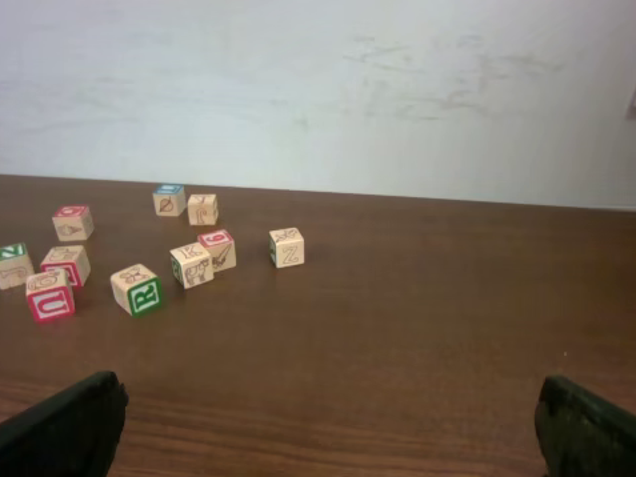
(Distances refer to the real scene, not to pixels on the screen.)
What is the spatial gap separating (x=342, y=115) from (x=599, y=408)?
576 mm

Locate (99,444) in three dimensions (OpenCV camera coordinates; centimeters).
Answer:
(-4.3, 4.1, 8.7)

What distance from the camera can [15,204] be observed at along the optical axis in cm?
59.6

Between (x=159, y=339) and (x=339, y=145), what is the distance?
1.258ft

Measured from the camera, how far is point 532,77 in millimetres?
570

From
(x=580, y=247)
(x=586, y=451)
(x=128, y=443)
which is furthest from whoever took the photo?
(x=580, y=247)

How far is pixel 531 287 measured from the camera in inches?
17.30

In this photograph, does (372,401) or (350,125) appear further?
(350,125)

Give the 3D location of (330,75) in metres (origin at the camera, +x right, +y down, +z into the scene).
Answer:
(0.017, -0.223, 0.589)

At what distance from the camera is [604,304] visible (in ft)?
1.357

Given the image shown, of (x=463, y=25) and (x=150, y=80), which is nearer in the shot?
(x=463, y=25)

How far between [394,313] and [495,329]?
0.295ft

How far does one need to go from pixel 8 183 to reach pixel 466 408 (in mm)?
704

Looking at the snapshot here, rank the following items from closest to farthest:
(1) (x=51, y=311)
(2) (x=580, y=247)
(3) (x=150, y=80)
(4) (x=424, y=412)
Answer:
(4) (x=424, y=412)
(1) (x=51, y=311)
(2) (x=580, y=247)
(3) (x=150, y=80)

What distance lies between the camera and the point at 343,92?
598 millimetres

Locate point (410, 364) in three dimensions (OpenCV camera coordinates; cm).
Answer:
(7.3, 10.0, 34.2)

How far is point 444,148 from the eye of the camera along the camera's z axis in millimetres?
623

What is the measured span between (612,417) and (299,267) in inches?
15.78

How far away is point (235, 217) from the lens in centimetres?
57.0

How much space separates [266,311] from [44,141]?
503mm

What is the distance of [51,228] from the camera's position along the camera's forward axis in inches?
21.02

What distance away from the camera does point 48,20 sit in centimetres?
58.5

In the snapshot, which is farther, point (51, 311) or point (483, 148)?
point (483, 148)
